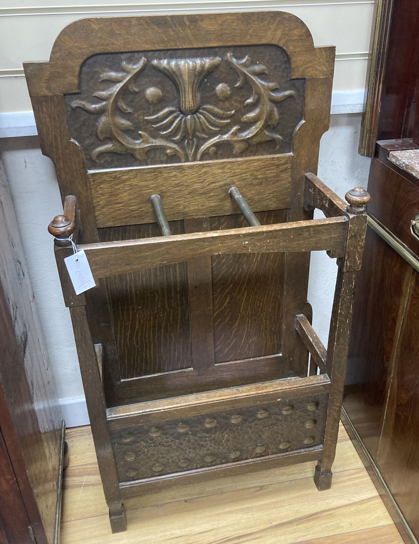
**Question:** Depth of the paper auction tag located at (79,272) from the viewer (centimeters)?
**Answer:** Roughly 125.2 cm

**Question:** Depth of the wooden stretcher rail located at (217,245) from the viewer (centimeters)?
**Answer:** Roughly 127.9 cm

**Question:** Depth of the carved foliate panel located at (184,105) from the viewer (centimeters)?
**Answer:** Roughly 139.6 cm

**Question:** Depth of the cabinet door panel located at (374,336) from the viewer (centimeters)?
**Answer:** Roughly 166.7 cm

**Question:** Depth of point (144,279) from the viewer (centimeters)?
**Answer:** Roughly 155.8 cm

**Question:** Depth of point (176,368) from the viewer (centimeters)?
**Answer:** Roughly 168.1 cm

